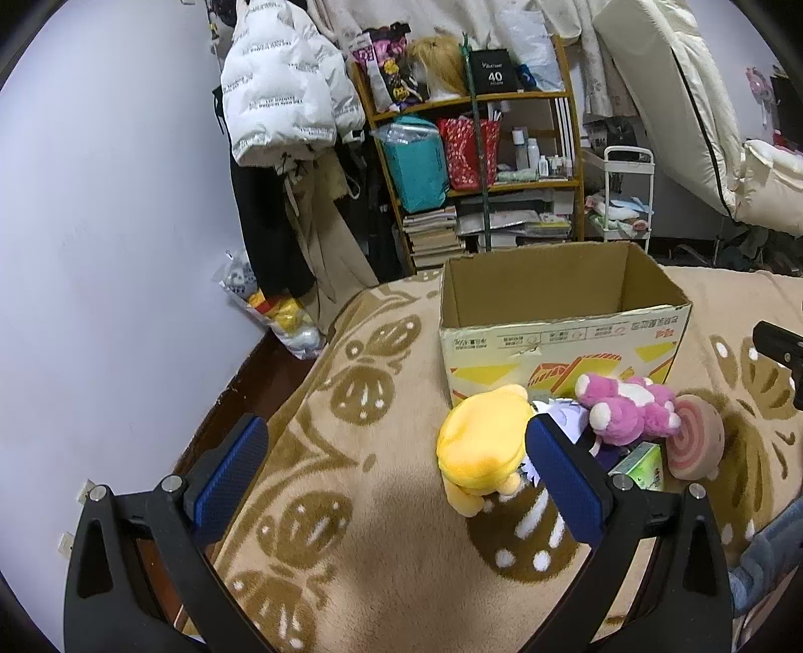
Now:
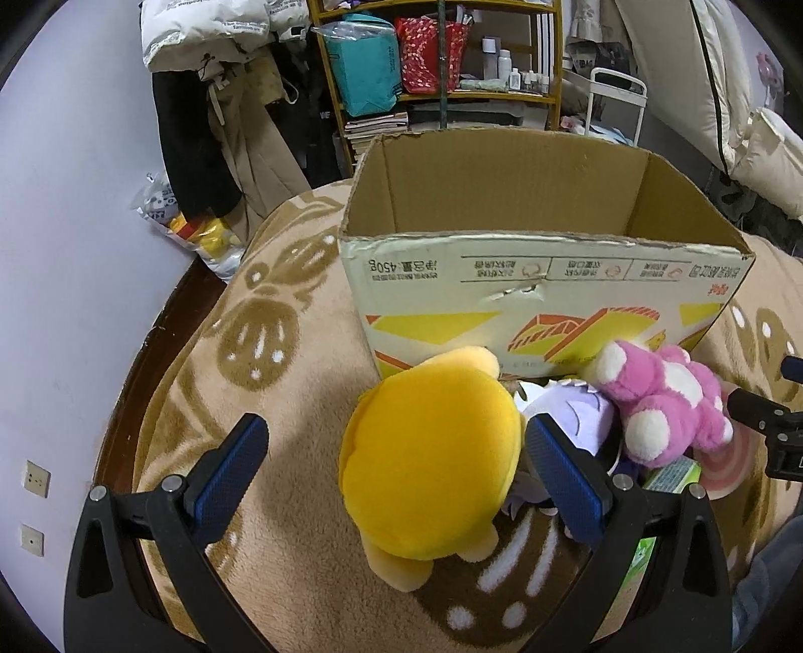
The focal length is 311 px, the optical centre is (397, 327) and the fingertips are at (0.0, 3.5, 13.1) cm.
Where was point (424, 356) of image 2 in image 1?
[480, 392]
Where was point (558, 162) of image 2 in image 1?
[562, 263]
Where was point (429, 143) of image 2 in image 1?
[478, 262]
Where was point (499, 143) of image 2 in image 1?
[522, 257]
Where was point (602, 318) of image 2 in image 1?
[580, 363]
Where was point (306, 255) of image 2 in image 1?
[394, 336]
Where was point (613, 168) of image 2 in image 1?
[601, 260]
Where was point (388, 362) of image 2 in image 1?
[459, 397]
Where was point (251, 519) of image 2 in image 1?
[362, 502]
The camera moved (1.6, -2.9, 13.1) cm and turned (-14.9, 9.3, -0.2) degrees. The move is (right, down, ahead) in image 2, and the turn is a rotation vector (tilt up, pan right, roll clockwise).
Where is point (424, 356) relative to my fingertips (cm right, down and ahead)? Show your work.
In image 1: (480, 392)
Lens distortion: too large to triangulate
Depth by eye ≈ 17.2 cm
Right of the camera = (x - centre x) · depth / focal length = (424 - 397) · 17.2 / 311 = 1.5 cm
Down from the camera = (y - centre y) · depth / focal length = (356 - 327) · 17.2 / 311 = 1.6 cm
Offset = (right, down, depth) - fingertips = (1.5, 1.6, 17.2) - (0.0, 3.5, 13.1) = (1.5, -1.9, 4.1) cm
If I closed now, would that point be between the fingertips? no
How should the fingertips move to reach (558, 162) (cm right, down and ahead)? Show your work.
In image 1: (562, 263)
Lens distortion: too large to triangulate
Depth by eye ≈ 20.0 cm
Right of the camera ≈ 13.1 cm
Down from the camera ≈ -13.3 cm
Offset = (right, down, depth) - fingertips = (13.1, -13.3, 20.0) - (0.0, 3.5, 13.1) = (13.1, -16.8, 6.9) cm
If I closed now, would that point be between the fingertips? no
